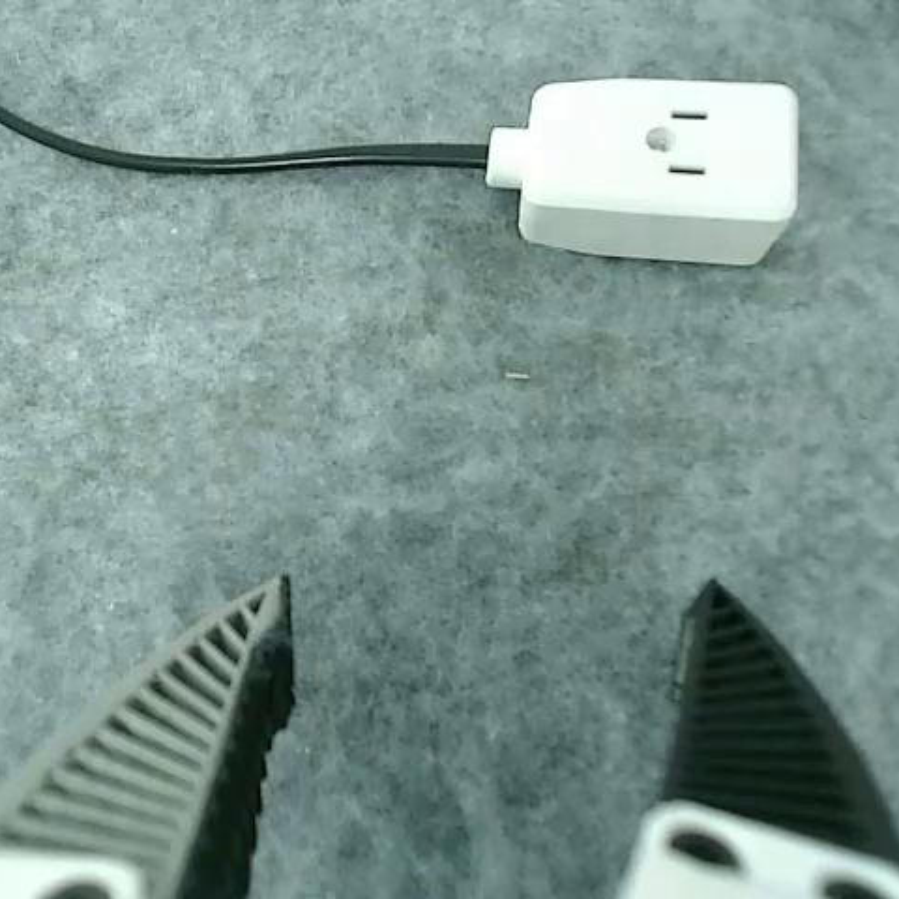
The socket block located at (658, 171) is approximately 33 millimeters in width.
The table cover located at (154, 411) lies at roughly 164 millimeters from the camera.
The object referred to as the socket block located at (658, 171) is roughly 56 millimeters long.
